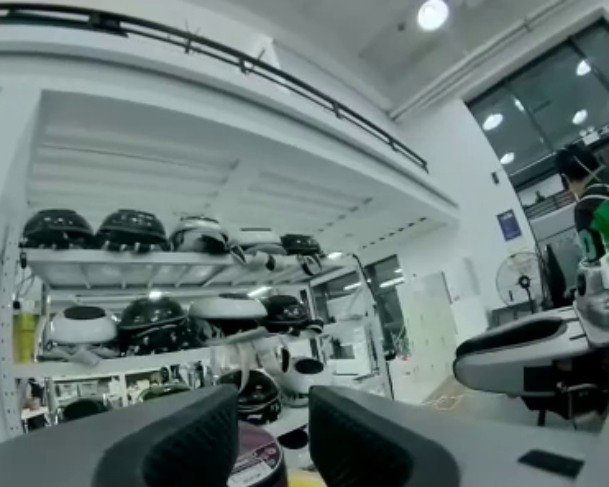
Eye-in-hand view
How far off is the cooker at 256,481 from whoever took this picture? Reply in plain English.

The cooker at 256,481 lies at roughly 0.3 metres from the camera.

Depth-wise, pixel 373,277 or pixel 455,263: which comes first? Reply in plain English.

In this photo, of pixel 373,277 and pixel 455,263, the one closer to the camera is pixel 455,263.

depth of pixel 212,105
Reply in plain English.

Judging by eye, pixel 212,105 is 1.3 metres from the camera.

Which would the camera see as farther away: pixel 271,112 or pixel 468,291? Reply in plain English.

Between pixel 271,112 and pixel 468,291, the greater distance from the camera belongs to pixel 468,291.

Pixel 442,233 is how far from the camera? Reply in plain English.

Relative to the camera, pixel 442,233 sits at a depth of 4.4 metres.

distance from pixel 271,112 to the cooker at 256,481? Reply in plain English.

In the real scene, pixel 271,112 and the cooker at 256,481 are separated by 1.9 metres, point to point.

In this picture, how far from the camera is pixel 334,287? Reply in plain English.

In camera coordinates, pixel 334,287 has a depth of 6.5 metres.

